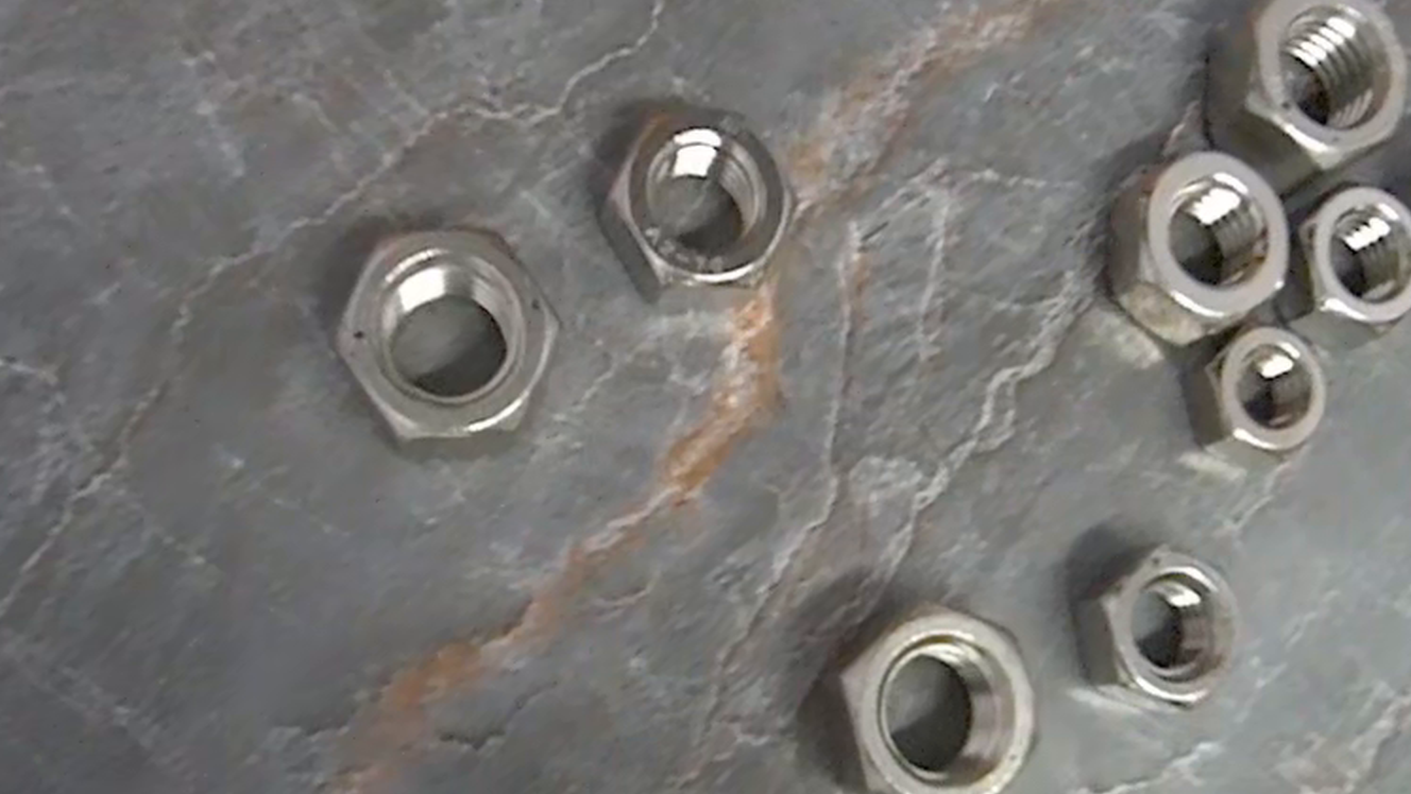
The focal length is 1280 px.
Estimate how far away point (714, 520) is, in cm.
16.7
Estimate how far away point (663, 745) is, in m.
0.16
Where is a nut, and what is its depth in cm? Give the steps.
Pixel: (442, 337)
Opposite edges: (446, 229), (446, 447)
Apparent size = 447 − 229 = 218 px
Real size ≈ 2.5 cm
Depth = focal length × real size / apparent size = 1280 × 2.5 / 218 = 14.7 cm
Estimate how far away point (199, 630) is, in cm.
15.3
